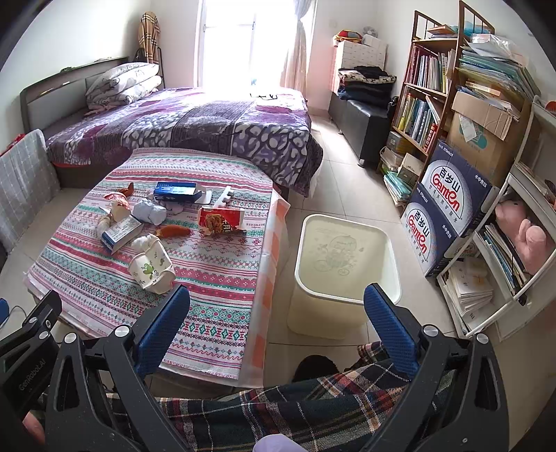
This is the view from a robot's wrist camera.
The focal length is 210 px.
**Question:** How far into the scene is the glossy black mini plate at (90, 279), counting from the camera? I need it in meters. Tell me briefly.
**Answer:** There isn't a glossy black mini plate in this view.

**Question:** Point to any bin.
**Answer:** (348, 303)

